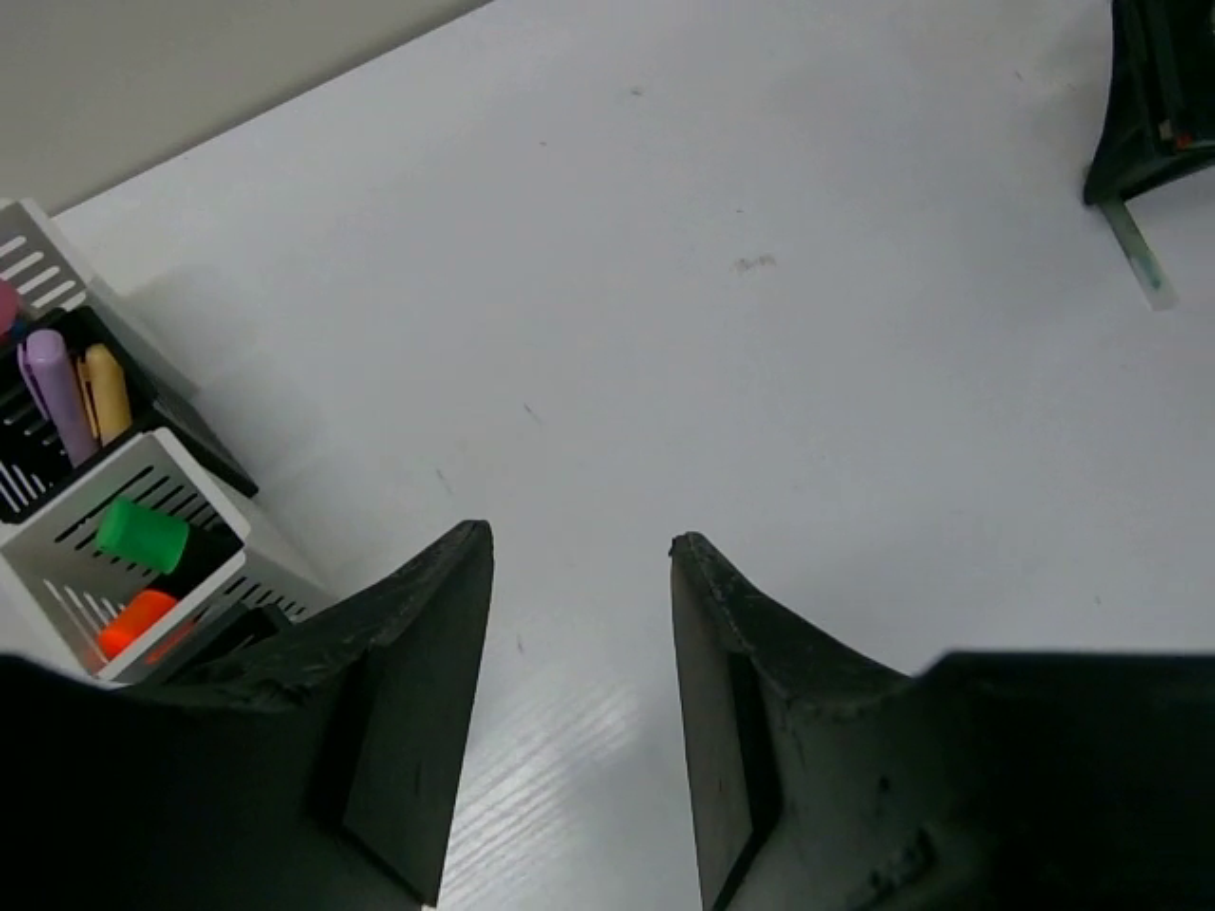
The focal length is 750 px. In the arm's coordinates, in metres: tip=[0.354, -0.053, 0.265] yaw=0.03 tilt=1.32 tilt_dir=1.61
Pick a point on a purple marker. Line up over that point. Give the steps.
Purple marker: at (44, 361)
Going straight down, the gripper lands at: (609, 704)
Gap right in the image ≈ -0.252 m
Gap up in the image ≈ 0.132 m
Image right, in the arm's axes = (cos(yaw), sin(yaw)) = (cos(0.03), sin(0.03)) = (1.000, 0.030)
Image up, in the arm's axes = (-sin(yaw), cos(yaw)) = (-0.030, 1.000)
Move = gap right × image right + gap up × image up = -0.252 × (1.000, 0.030) + 0.132 × (-0.030, 1.000) = (-0.256, 0.124) m
New position = tip + move = (0.354, -0.053) + (-0.256, 0.124) = (0.098, 0.071) m
Length of the move = √((-0.256)² + 0.124²) = 0.284 m
Lined up already (within 0.02 m)? 0.284 ≥ 0.02, so no
